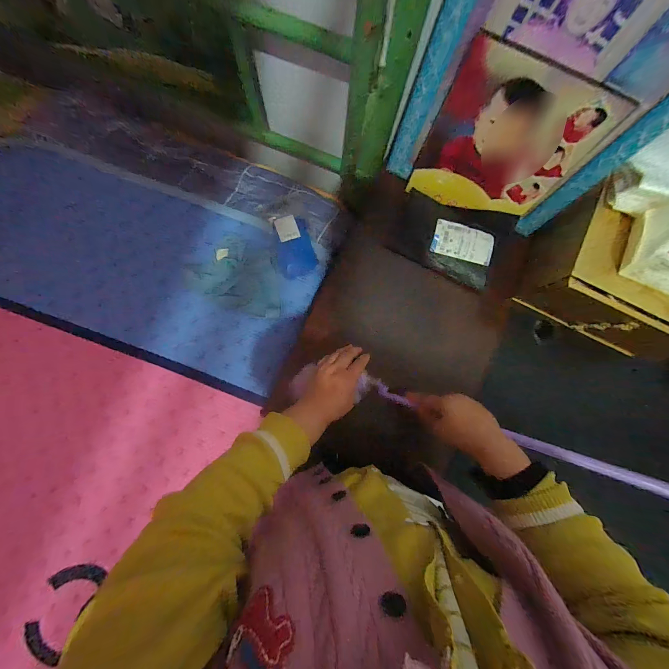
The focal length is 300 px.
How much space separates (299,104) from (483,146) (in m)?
0.491

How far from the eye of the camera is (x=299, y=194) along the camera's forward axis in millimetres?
837

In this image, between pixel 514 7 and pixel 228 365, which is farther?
pixel 228 365

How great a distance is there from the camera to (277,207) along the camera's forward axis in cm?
83.5

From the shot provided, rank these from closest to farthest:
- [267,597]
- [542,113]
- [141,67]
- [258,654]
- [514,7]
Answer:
[258,654] → [267,597] → [514,7] → [542,113] → [141,67]

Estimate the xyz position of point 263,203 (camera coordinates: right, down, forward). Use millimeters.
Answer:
(-204, -374, 843)

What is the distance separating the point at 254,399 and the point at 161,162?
0.774 m

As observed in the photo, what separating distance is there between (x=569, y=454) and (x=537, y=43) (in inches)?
22.97

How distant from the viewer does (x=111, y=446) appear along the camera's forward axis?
0.794m

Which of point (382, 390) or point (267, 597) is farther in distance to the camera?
point (382, 390)

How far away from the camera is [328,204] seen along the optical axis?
821 millimetres

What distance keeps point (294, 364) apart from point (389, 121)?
54.4 centimetres

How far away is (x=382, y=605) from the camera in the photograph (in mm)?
214

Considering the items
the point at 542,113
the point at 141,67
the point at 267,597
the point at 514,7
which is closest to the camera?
the point at 267,597

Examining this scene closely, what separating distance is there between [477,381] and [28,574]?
1.246 m

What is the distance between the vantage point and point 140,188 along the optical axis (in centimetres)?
88.3

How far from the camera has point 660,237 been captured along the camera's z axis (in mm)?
464

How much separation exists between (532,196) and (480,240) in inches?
4.62

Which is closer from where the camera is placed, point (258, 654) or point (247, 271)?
point (258, 654)

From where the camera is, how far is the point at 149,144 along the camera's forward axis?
90.1cm

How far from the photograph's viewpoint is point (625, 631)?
278mm

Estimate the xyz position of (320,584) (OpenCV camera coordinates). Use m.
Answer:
(-0.010, 0.188, 0.222)

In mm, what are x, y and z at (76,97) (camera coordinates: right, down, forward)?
(-695, -639, 795)
